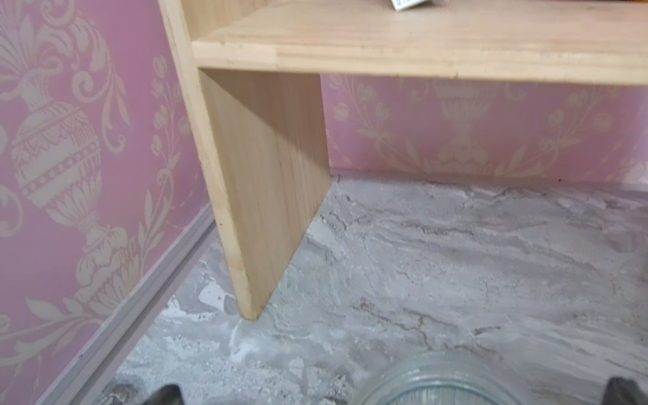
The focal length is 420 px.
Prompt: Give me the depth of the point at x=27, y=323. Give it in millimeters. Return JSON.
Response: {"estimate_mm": 388}

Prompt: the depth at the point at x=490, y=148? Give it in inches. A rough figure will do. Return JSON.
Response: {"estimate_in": 20}

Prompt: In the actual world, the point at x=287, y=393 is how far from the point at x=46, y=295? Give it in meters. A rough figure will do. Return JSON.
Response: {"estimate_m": 0.22}

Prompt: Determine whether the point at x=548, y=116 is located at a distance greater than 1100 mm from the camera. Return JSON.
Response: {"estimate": false}

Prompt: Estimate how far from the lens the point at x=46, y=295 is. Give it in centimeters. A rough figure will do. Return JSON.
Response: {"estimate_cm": 40}

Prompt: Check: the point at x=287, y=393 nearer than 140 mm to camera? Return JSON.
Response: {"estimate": false}

